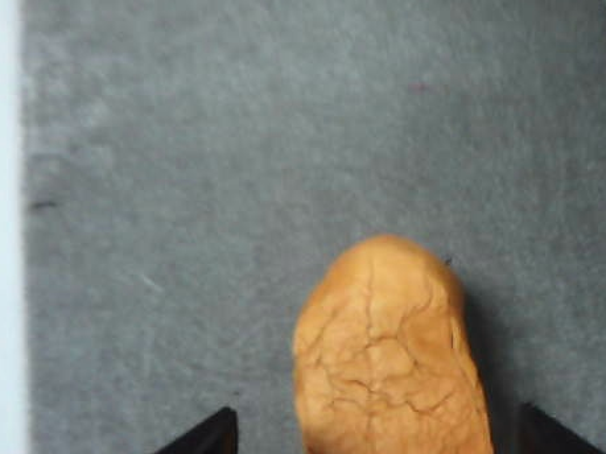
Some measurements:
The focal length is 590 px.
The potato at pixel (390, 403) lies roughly 2.4 centimeters from the fingertips.
